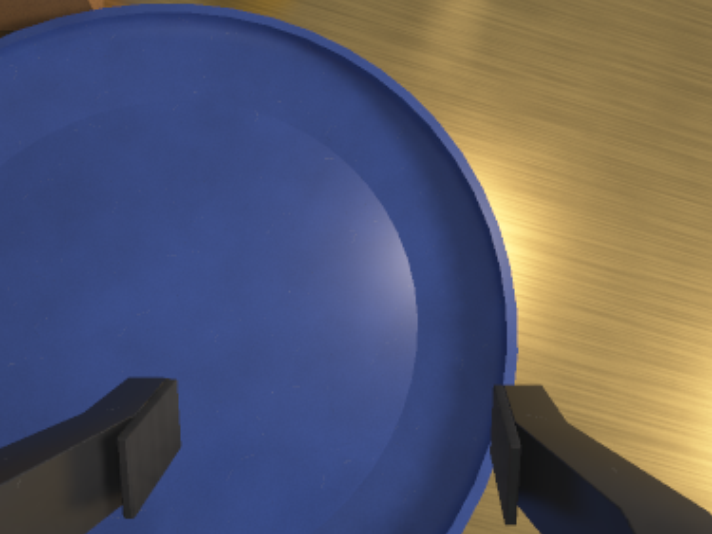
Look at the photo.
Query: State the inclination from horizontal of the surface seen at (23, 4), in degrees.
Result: about 90 degrees
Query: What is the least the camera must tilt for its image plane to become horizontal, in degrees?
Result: about 15 degrees
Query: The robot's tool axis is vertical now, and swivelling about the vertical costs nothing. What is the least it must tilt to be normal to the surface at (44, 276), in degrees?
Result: about 0 degrees
